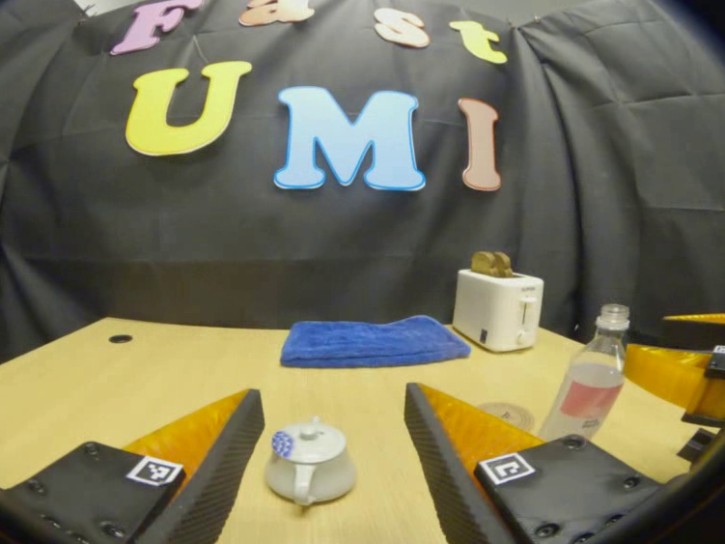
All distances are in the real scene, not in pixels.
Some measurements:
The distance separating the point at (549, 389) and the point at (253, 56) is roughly 116.4 cm.
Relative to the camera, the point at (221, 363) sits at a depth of 51.1 cm.
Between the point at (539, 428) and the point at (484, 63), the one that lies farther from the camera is the point at (484, 63).
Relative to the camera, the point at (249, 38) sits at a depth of 65.3 cm.
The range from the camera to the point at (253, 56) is 66.3 cm.
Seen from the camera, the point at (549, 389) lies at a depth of 41.3 cm.
